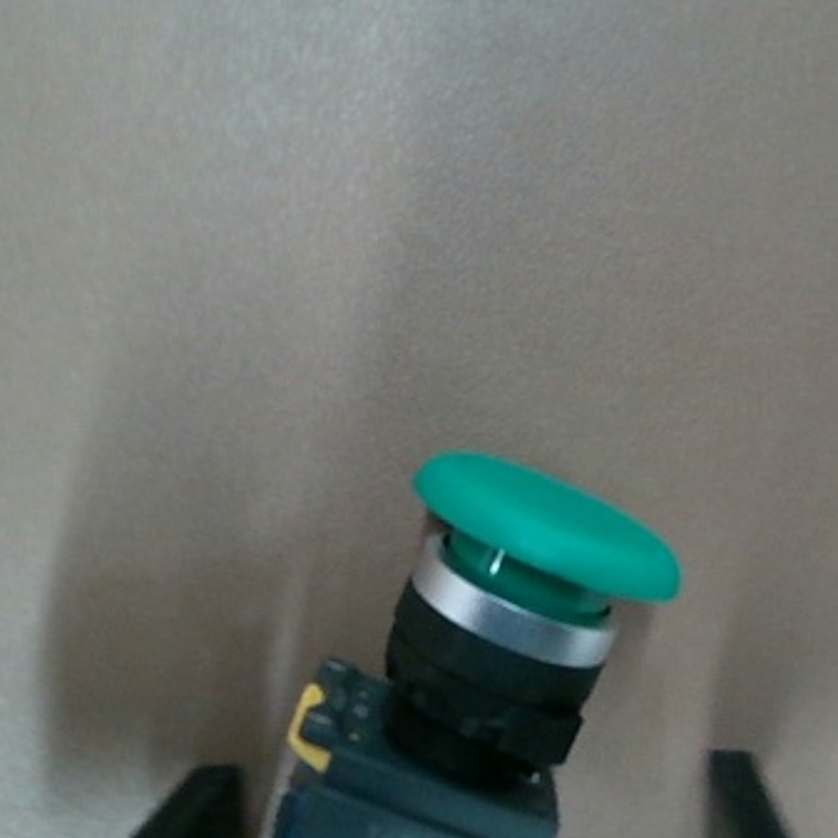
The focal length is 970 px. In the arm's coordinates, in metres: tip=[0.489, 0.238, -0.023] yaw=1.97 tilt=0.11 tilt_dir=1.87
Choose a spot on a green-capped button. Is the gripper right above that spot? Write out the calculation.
Green-capped button: pixel (538, 540)
Going straight down, the gripper lands at: (477, 790)
Error right in the image ≈ 0.008 m
Error up in the image ≈ 0.052 m
Image right, in the arm's axes = (cos(yaw), sin(yaw)) = (cos(1.97), sin(1.97)) = (-0.389, 0.921)
Image up, in the arm's axes = (-sin(yaw), cos(yaw)) = (-0.921, -0.389)
Move = error right × image right + error up × image up = 0.008 × (-0.389, 0.921) + 0.052 × (-0.921, -0.389) = (-0.051, -0.013) m
Goal = tip + move = (0.489, 0.238) + (-0.051, -0.013) = (0.438, 0.225) m
Distance to move = √((-0.051)² + (-0.013)²) = 0.053 m
Lined up (within 0.02 m)? 0.053 ≥ 0.02, so no
